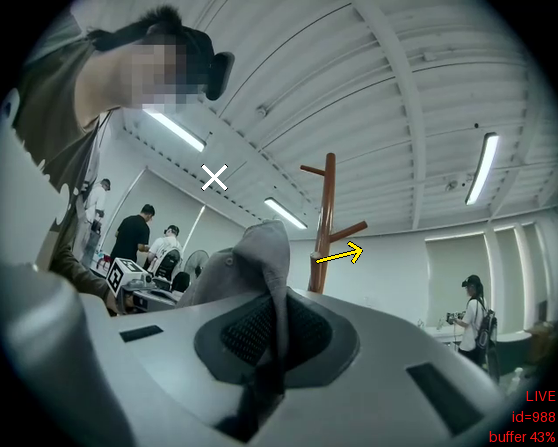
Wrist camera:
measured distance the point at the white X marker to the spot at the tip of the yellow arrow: 3.79m
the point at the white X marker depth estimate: 2.71m
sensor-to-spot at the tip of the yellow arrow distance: 2.87m
